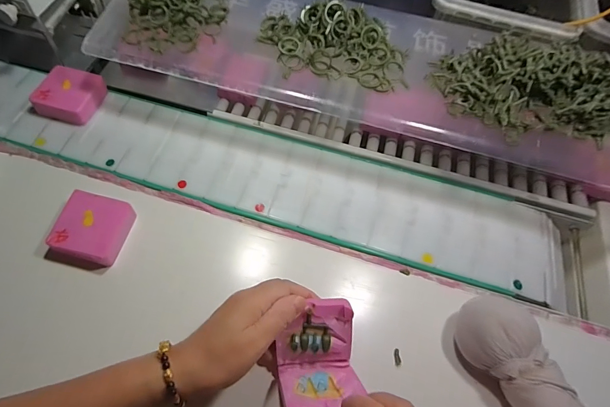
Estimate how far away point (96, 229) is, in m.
0.363
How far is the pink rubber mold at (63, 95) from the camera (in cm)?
45.6
